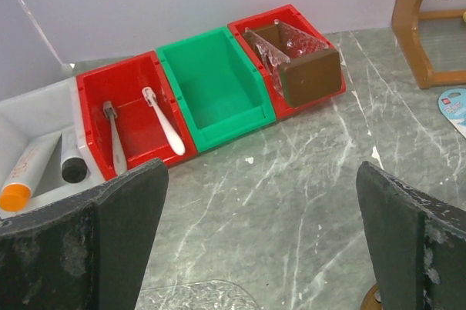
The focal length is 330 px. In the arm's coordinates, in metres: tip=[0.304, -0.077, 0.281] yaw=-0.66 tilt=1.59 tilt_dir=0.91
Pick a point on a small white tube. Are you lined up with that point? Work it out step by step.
Small white tube: pixel (19, 186)
Spot straight below the gripper: (279, 306)
Offset right in the image ~ -0.307 m
Offset up in the image ~ 0.114 m
Image right, in the arm's axes = (cos(yaw), sin(yaw)) = (cos(-0.66), sin(-0.66)) = (0.790, -0.613)
Image up, in the arm's axes = (-sin(yaw), cos(yaw)) = (0.613, 0.790)
Move = offset right * image right + offset up * image up = -0.307 * (0.790, -0.613) + 0.114 * (0.613, 0.790) = (-0.173, 0.278) m
Goal = tip + move = (0.304, -0.077) + (-0.173, 0.278) = (0.131, 0.201) m
Distance to move = sqrt((-0.173)**2 + 0.278**2) = 0.327 m
Lined up (within 0.02 m)? 0.327 >= 0.02, so no
